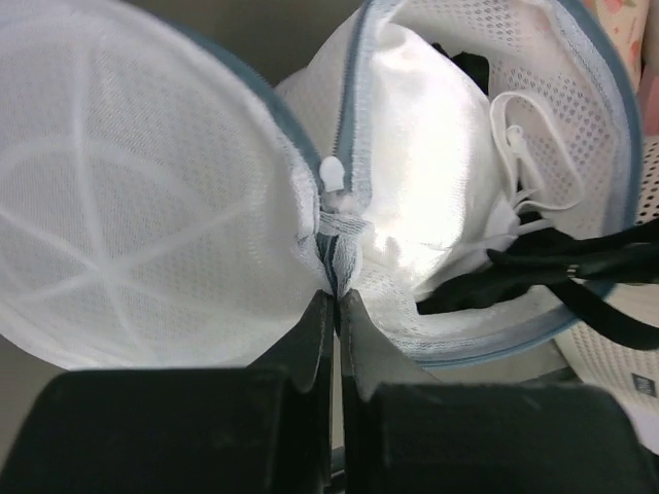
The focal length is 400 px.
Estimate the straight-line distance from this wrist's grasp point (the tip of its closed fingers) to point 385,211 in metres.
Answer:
0.038

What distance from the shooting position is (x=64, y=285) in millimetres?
158

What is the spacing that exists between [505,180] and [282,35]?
0.492ft

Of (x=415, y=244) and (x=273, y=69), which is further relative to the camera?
(x=273, y=69)

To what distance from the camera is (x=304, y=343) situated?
0.093m

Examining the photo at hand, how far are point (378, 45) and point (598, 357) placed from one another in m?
0.492

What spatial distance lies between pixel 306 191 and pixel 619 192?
153 mm

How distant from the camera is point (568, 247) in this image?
170 mm

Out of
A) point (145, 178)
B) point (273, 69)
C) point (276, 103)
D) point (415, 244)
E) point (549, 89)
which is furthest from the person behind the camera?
point (273, 69)

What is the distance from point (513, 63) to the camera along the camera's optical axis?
0.185 meters

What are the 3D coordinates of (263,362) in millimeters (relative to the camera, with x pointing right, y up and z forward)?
(-15, -24, 82)

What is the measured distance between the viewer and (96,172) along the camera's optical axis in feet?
0.453

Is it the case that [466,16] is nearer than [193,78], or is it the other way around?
[193,78]

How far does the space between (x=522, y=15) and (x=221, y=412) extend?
19.7cm

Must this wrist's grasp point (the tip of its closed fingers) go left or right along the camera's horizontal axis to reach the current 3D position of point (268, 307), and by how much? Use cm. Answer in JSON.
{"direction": "left", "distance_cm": 2.6}

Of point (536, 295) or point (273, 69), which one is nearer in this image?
point (536, 295)

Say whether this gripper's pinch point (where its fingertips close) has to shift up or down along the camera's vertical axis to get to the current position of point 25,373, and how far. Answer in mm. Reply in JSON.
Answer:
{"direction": "down", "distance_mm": 39}

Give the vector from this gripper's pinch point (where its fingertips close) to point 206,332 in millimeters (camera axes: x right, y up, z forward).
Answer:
(-53, -15, 13)

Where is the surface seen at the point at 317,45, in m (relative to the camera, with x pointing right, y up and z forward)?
(-0.011, 0.125, 0.247)

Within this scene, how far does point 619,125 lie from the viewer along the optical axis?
178 millimetres

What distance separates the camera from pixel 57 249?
6.00 inches

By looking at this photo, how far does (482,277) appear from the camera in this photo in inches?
7.07

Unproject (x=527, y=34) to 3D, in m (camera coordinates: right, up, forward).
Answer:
(0.085, 0.094, 0.175)

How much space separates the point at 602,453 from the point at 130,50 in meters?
0.140

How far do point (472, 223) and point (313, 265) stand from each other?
89mm

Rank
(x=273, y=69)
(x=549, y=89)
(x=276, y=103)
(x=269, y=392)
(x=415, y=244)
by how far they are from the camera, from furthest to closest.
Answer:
(x=273, y=69) → (x=549, y=89) → (x=415, y=244) → (x=276, y=103) → (x=269, y=392)

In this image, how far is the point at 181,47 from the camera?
0.362ft
